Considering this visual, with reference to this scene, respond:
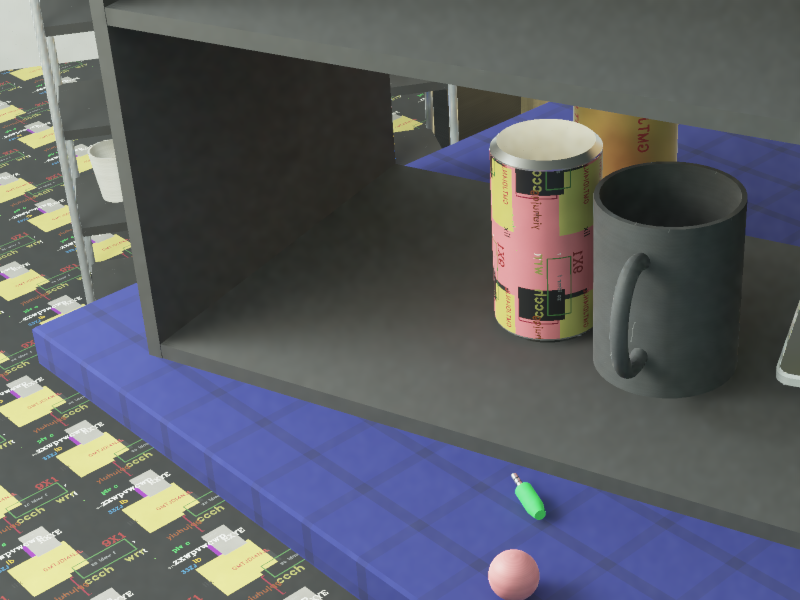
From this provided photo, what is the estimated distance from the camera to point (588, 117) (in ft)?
3.108

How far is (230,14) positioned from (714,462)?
35.3 centimetres

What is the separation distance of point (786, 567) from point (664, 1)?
0.296 metres

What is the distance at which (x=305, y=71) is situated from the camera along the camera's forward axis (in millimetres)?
1021

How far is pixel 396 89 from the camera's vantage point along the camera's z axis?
7.225 ft

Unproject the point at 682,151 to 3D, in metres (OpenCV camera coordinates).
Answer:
(0.217, -0.114, 1.166)

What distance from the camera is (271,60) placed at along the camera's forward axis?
3.230 ft

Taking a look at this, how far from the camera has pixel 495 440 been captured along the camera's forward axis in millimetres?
840

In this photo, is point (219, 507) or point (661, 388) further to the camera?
point (219, 507)

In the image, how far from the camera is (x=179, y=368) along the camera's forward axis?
942 mm

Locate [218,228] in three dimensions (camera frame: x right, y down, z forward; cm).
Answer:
(-11.6, -4.6, 97.5)

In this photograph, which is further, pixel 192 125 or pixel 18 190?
pixel 18 190

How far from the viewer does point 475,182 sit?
1.118 m

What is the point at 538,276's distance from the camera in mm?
896

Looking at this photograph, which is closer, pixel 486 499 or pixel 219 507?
pixel 486 499

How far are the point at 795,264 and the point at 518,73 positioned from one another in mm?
344

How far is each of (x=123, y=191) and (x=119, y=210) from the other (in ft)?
4.528

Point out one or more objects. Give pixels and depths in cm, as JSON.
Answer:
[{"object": "plug", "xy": [529, 498], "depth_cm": 79.6}, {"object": "ball", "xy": [513, 575], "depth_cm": 72.7}]
